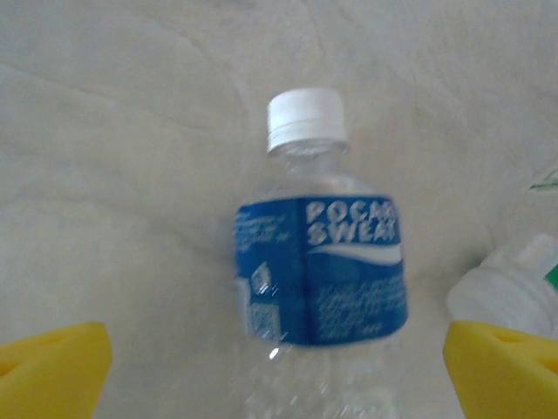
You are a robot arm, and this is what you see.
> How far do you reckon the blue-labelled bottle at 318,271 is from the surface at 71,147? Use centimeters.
approx. 11.6 centimetres
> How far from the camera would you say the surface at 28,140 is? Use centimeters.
approx. 13.9 centimetres
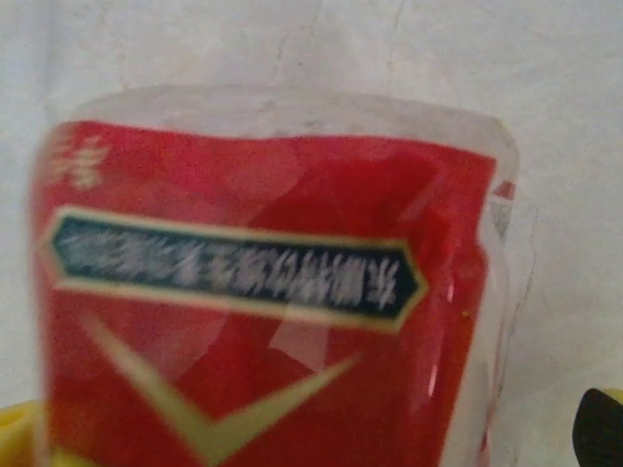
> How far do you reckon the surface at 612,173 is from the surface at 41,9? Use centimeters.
approx. 13.8 centimetres
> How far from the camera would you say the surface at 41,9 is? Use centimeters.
approx. 12.0 centimetres
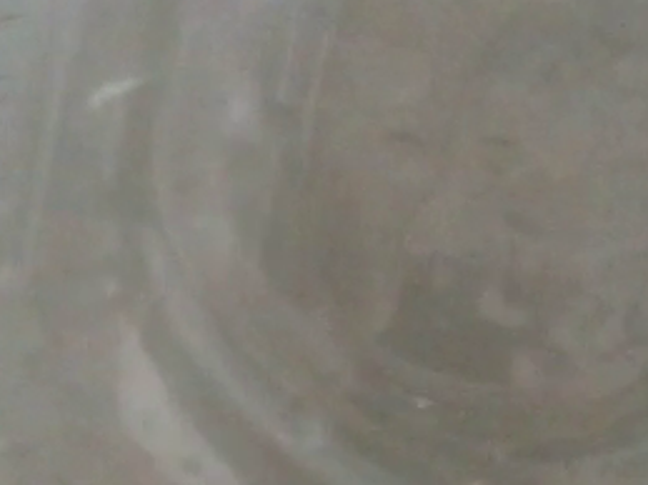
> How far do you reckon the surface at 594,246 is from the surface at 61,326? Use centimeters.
approx. 5.1 centimetres
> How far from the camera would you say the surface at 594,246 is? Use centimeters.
approx. 9.2 centimetres
